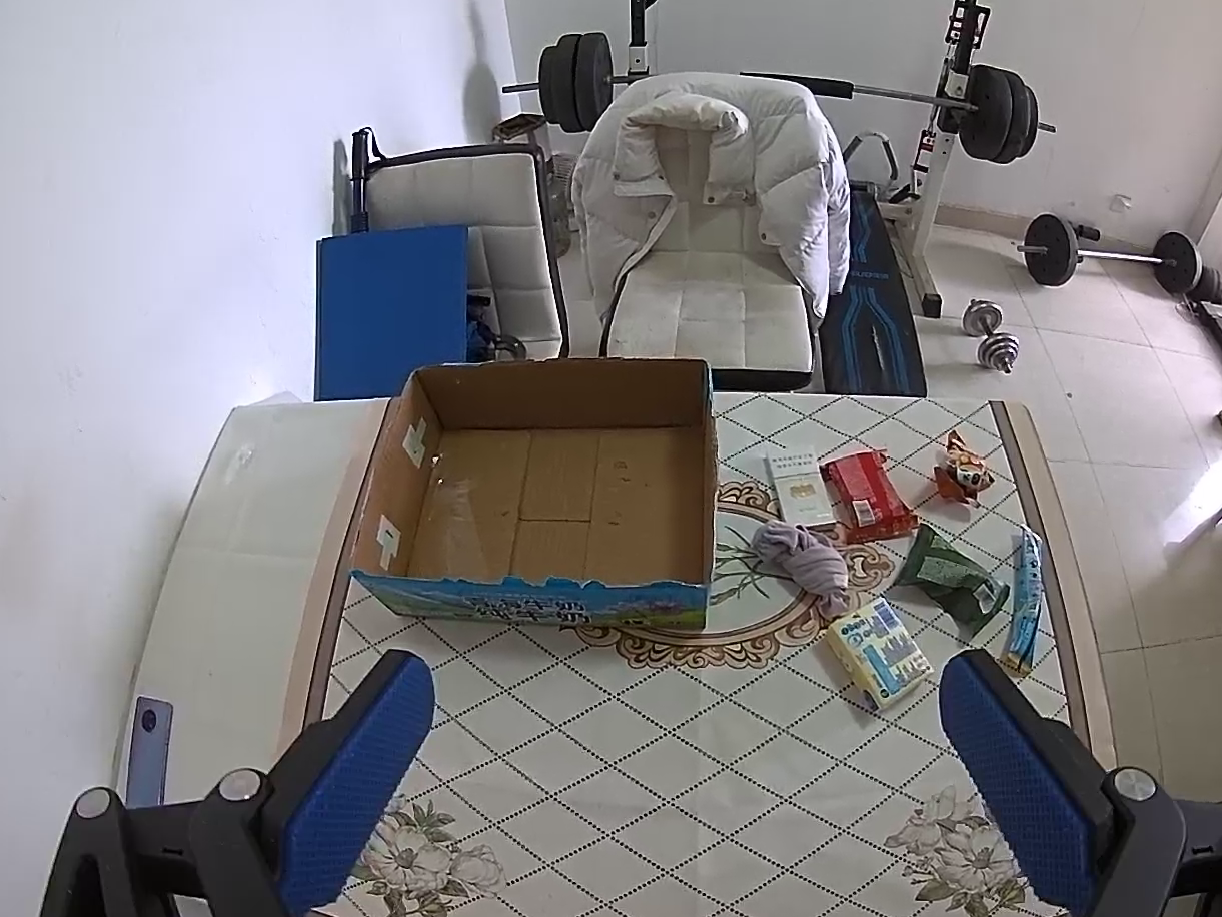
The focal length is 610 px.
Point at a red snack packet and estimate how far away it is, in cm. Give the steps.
Position in the image: (867, 494)
Endpoints: (853, 452), (884, 539)
Size in the image = sqrt((884 - 853)^2 + (539 - 452)^2) = 92 px
True size: about 10.3 cm
Distance from the camera = focal length * true size / size in the image = 610 * 10.3 / 92 = 68.3 cm
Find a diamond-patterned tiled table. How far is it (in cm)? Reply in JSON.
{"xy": [682, 754], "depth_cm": 51.5}
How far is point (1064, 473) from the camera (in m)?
1.53
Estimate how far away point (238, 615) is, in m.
0.58
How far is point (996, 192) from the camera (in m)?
2.10
